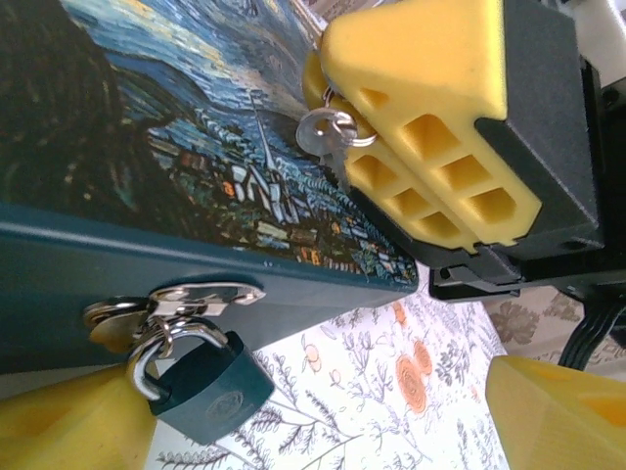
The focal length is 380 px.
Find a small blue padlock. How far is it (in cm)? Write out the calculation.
Location: (213, 389)
Edges: (154, 413), (244, 345)
Apparent size = √((244 - 154)² + (413 - 345)²) = 113 px
Actual size ≈ 2.3 cm
Distance = focal length · actual size / apparent size = 380 · 2.3 / 113 = 7.7 cm
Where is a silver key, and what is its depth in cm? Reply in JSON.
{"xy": [329, 142], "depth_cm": 9.3}
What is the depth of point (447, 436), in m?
0.267
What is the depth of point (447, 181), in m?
0.088
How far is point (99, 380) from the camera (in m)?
0.079
